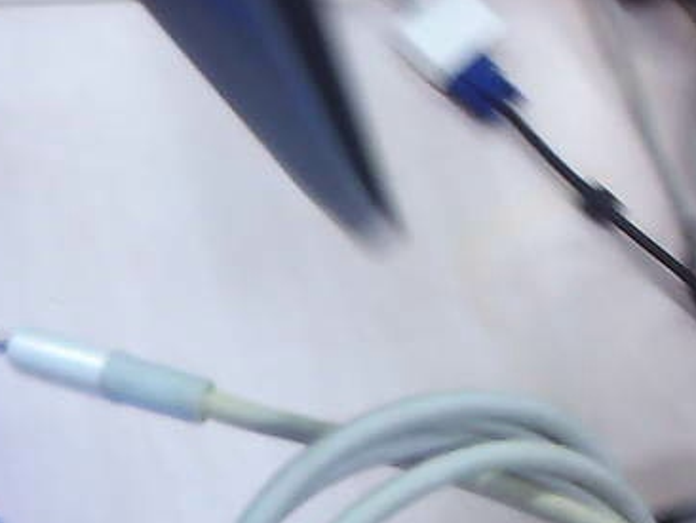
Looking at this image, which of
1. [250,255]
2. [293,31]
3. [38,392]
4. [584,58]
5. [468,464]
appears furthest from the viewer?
[584,58]

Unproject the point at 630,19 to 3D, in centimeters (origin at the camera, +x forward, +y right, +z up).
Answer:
(58.7, 18.1, 15.4)

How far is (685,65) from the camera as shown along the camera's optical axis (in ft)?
1.921

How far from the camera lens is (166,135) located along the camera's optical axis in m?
0.442

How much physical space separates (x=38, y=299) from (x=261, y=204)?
0.399 feet

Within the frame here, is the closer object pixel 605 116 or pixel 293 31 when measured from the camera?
pixel 293 31

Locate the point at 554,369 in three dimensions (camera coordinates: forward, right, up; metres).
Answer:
(0.460, 0.108, -0.057)

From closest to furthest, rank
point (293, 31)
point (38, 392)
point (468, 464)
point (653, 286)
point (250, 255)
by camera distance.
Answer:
point (468, 464) → point (293, 31) → point (38, 392) → point (250, 255) → point (653, 286)

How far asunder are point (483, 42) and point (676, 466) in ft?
0.847

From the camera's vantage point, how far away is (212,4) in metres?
0.147

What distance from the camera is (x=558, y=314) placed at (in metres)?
0.476

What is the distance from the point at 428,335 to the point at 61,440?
18.8 centimetres

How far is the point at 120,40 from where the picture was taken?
457 mm

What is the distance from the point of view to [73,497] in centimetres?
35.5

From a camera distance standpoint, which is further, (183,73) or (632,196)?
(632,196)

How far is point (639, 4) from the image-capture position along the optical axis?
595mm

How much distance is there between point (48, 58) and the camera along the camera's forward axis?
1.439 feet

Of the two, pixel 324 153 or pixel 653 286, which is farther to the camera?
pixel 653 286

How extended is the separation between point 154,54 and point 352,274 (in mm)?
157

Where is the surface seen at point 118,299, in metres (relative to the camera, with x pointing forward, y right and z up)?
(0.398, -0.107, -0.018)

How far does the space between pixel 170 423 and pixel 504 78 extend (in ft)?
0.911

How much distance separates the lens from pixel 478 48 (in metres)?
0.515

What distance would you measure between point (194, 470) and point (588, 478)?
295mm
